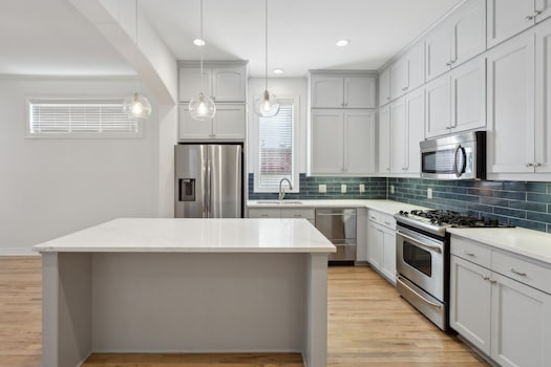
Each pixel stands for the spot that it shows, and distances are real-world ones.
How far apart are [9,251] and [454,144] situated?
5.97 meters

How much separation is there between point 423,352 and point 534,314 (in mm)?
820

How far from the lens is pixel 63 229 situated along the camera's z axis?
472 centimetres

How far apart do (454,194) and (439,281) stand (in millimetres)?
1223

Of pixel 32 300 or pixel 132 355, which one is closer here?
pixel 132 355

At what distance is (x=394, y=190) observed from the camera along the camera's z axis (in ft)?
15.7

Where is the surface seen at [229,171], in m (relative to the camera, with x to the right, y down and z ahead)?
(-0.59, -0.15, 3.99)

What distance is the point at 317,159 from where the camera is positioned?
4.54 meters

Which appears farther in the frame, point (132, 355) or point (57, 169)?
point (57, 169)

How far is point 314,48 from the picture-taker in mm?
3745

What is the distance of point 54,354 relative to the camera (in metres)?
1.79

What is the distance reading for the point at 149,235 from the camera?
2028 mm

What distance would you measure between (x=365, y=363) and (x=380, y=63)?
3.56 metres

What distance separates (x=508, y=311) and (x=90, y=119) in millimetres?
5314

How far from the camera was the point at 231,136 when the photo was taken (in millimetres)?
4177

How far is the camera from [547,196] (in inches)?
92.5

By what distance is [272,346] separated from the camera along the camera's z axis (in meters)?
2.25

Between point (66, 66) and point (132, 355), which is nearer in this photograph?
point (132, 355)

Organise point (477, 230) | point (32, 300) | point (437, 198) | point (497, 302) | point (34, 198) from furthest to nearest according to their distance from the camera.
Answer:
point (34, 198) > point (437, 198) > point (32, 300) > point (477, 230) > point (497, 302)

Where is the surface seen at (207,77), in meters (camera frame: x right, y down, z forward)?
(-0.91, -1.41, 4.15)

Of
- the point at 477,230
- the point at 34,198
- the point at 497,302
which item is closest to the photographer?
the point at 497,302

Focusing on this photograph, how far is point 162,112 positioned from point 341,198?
283 centimetres

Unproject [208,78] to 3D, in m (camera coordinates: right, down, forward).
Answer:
(-0.89, -1.39, 4.15)
